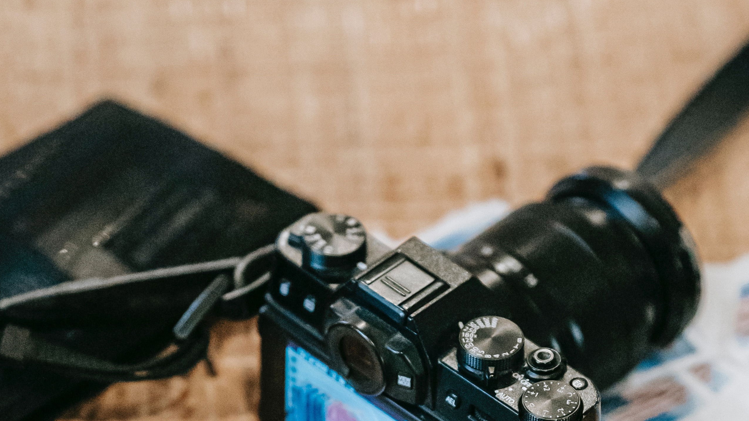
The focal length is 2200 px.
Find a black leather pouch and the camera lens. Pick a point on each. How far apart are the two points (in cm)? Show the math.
Black leather pouch: pixel (58, 241), depth ≈ 76.6 cm
Camera lens: pixel (593, 270), depth ≈ 71.6 cm
Offset across the image ≈ 18.1 cm
Depth offset = 76.6 - 71.6 = 5.0 cm
Straight-line distance = √(offset across the image² + depth offset²) = √(18.1² + 5.0²) = 18.8 cm
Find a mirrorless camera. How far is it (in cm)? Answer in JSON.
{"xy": [470, 366], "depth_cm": 64.9}
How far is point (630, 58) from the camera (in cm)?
87.6
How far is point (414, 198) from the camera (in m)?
0.826
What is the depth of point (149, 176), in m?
0.790
